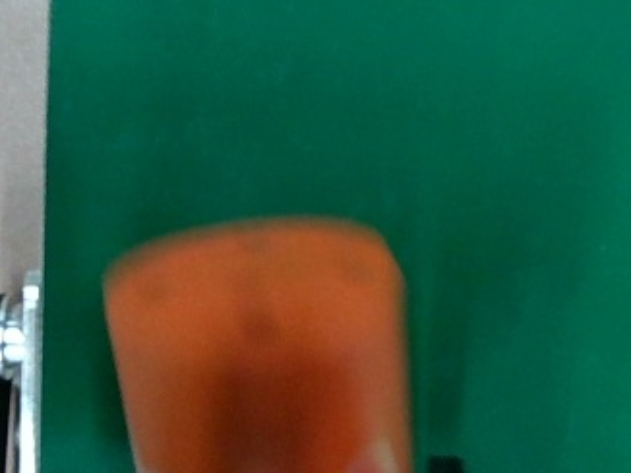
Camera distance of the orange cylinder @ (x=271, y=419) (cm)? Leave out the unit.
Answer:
11.0
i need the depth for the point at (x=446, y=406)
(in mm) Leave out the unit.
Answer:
165
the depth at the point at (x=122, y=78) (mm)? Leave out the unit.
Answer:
145
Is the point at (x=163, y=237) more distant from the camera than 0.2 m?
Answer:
no
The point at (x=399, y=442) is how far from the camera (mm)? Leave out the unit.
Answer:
124
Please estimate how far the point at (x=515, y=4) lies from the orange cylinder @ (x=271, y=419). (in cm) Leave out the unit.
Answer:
9.7
